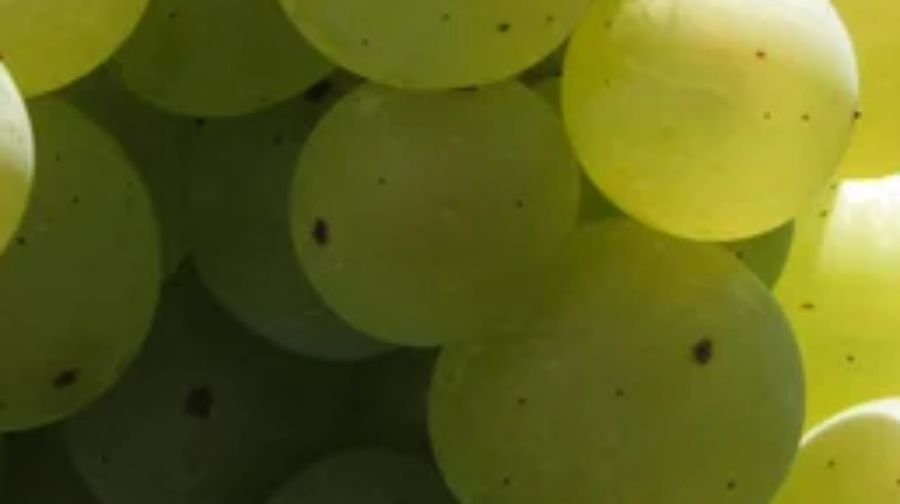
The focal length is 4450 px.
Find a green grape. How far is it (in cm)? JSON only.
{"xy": [625, 404], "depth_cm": 20.8}
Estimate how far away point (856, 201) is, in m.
0.23
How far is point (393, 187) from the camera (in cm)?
20.7
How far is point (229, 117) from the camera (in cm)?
21.8
